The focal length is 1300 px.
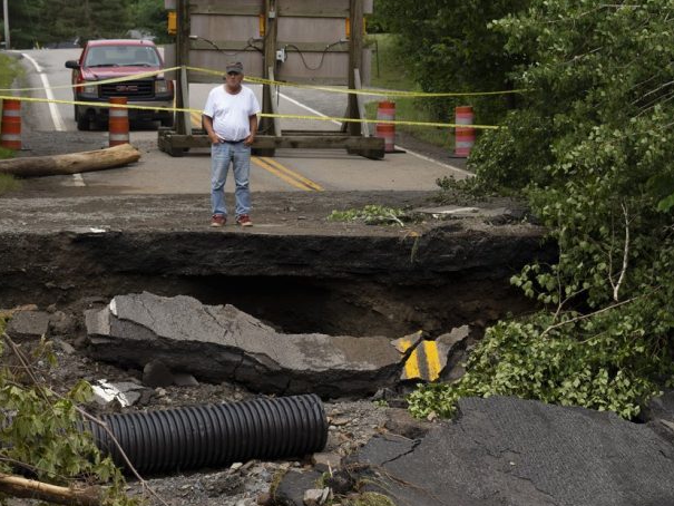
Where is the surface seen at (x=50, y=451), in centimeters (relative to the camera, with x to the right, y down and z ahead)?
(-134, 93, 598)

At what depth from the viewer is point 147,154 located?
2117 centimetres

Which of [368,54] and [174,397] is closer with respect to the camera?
[174,397]

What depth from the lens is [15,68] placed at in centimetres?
4171

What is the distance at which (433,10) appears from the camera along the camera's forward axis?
19283 millimetres

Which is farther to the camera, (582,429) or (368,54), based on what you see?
(368,54)

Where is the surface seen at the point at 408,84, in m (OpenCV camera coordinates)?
(2.03, -4.83, 37.29)

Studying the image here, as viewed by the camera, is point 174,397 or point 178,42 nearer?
point 174,397

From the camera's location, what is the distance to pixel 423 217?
1243cm

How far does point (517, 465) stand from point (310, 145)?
12599mm

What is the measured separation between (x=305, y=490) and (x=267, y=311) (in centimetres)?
417

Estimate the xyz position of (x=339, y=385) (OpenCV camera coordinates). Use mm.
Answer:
(16, 1042, 10265)

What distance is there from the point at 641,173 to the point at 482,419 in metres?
2.50

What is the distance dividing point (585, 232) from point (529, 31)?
1.75 m

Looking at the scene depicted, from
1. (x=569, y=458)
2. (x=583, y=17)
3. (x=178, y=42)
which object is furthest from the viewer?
(x=178, y=42)

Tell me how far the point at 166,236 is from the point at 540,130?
12.5ft

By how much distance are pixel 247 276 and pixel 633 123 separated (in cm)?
379

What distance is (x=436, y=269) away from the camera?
11.7 metres

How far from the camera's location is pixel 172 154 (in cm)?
2070

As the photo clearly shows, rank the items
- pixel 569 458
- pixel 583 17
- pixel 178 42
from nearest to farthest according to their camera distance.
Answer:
pixel 569 458
pixel 583 17
pixel 178 42

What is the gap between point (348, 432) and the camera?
9299 mm

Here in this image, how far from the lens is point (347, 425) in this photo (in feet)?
31.1

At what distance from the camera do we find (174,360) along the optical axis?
33.4 feet
